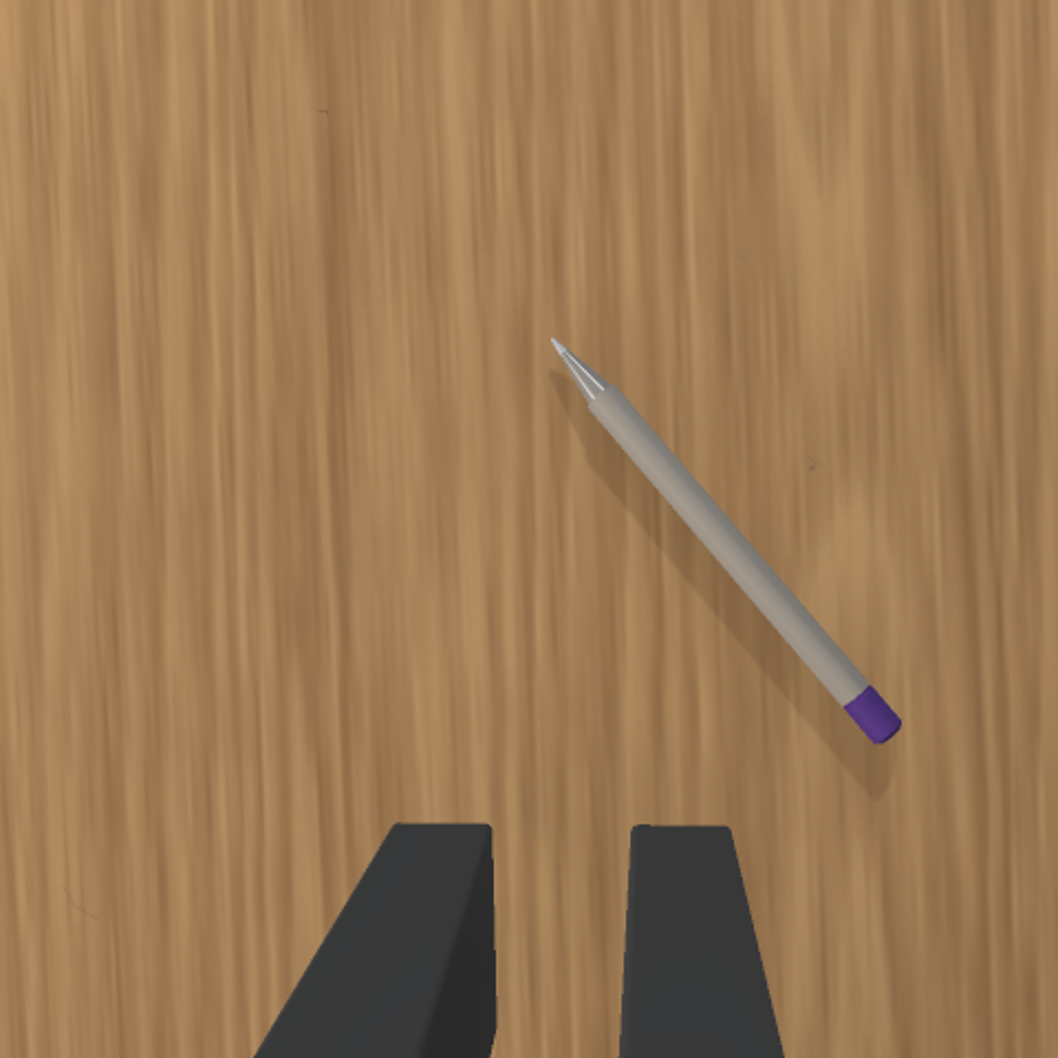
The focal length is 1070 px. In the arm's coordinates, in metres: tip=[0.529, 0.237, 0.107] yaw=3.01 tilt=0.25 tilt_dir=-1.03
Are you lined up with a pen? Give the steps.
Pen: at (735, 552)
Going straight down, the gripper lands at: (722, 672)
Gap right in the image ≈ 0.003 m
Gap up in the image ≈ 0.028 m
Image right, in the arm's axes = (cos(yaw), sin(yaw)) = (cos(3.01), sin(3.01)) = (-0.991, 0.131)
Image up, in the arm's axes = (-sin(yaw), cos(yaw)) = (-0.131, -0.991)
Move = gap right * image right + gap up * image up = 0.003 * (-0.991, 0.131) + 0.028 * (-0.131, -0.991) = (-0.007, -0.027) m
Goal = tip + move = (0.529, 0.237) + (-0.007, -0.027) = (0.522, 0.210) m
Distance to move = sqrt((-0.007)^2 + (-0.027)^2) = 0.028 m
Lined up (within 0.02 m)? 0.028 >= 0.02, so no
